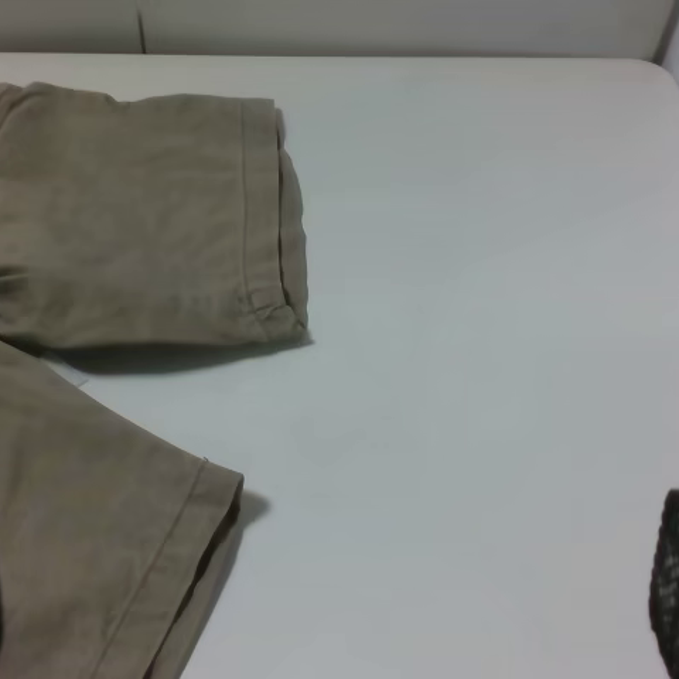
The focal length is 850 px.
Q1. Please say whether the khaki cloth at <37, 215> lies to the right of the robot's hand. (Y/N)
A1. N

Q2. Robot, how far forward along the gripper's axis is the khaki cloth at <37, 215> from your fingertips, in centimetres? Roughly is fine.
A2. About 37 cm.

